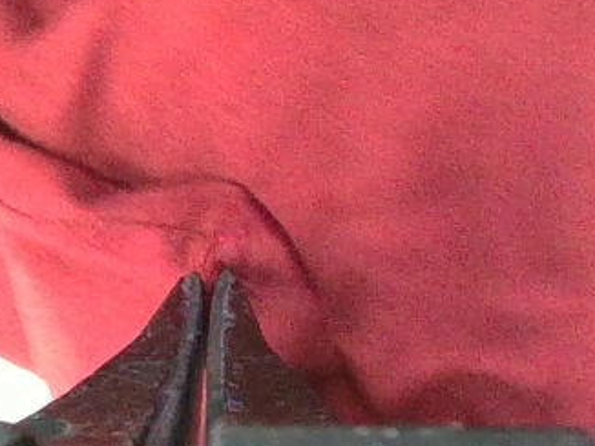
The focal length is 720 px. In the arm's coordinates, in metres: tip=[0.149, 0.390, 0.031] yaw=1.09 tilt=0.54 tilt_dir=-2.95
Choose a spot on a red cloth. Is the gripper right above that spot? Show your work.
Red cloth: at (426, 48)
Where the gripper would land: (218, 283)
Error right in the picture ≈ 0.038 m
Error up in the picture ≈ 0.053 m
Picture right, in the arm's axes = (cos(yaw), sin(yaw)) = (cos(1.09), sin(1.09)) = (0.462, 0.887)
Picture up, in the arm's axes = (-sin(yaw), cos(yaw)) = (-0.887, 0.462)
Move = error right * picture right + error up * picture up = 0.038 * (0.462, 0.887) + 0.053 * (-0.887, 0.462) = (-0.029, 0.058) m
Goal = tip + move = (0.149, 0.390) + (-0.029, 0.058) = (0.120, 0.448) m
Distance to move = sqrt((-0.029)^2 + 0.058^2) = 0.065 m
Lined up (within 0.02 m)? 0.065 >= 0.02, so no
